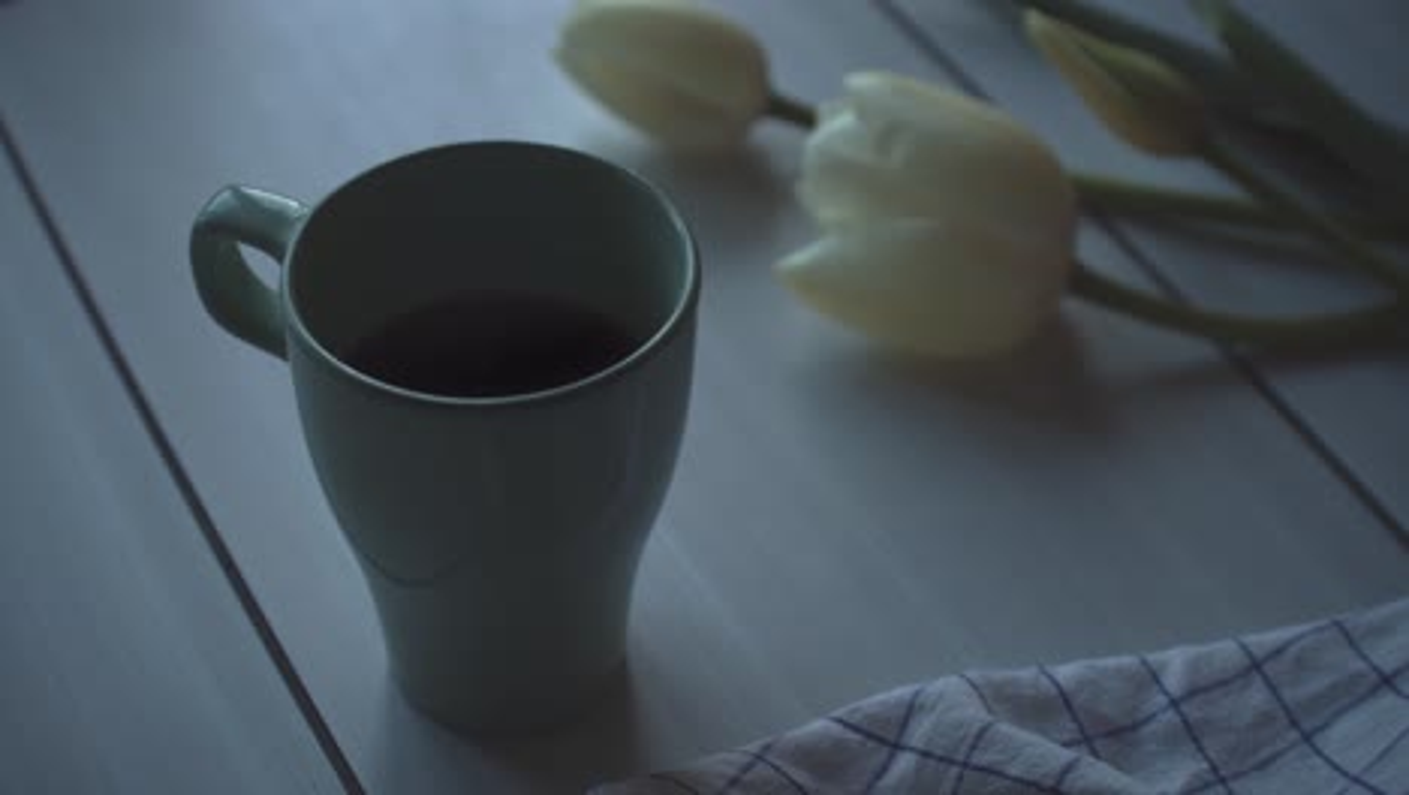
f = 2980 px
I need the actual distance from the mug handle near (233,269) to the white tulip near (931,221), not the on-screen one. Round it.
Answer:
Roughly 7 inches.
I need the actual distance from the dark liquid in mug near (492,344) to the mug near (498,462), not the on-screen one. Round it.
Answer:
Roughly 2 inches.
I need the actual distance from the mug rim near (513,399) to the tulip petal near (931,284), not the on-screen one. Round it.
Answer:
Roughly 7 inches.
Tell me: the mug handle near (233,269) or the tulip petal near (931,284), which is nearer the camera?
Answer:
The mug handle, by the look of it.
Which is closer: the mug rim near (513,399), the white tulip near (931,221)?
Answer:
The mug rim, it seems.
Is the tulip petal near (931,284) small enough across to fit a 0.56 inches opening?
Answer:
no
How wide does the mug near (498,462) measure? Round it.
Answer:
Approximately 3 inches.
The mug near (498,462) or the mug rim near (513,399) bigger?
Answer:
The mug is the larger one.
